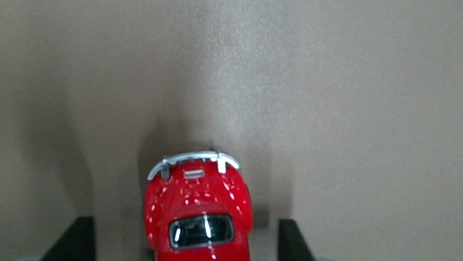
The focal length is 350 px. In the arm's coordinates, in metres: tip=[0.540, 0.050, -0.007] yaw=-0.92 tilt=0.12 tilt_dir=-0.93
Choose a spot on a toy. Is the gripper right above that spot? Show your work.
Toy: pixel (197, 215)
Going straight down, the gripper lands at: (189, 230)
Offset right in the image ~ 0.001 m
Offset up in the image ~ 0.022 m
Image right, in the arm's axes = (cos(yaw), sin(yaw)) = (cos(-0.92), sin(-0.92)) = (0.606, -0.796)
Image up, in the arm's axes = (-sin(yaw), cos(yaw)) = (0.796, 0.606)
Move = offset right * image right + offset up * image up = 0.001 * (0.606, -0.796) + 0.022 * (0.796, 0.606) = (0.018, 0.013) m
Target = tip + move = (0.540, 0.050) + (0.018, 0.013) = (0.558, 0.063) m
Distance to move = sqrt(0.018**2 + 0.013**2) = 0.022 m
Lined up (within 0.02 m)? 0.022 >= 0.02, so no
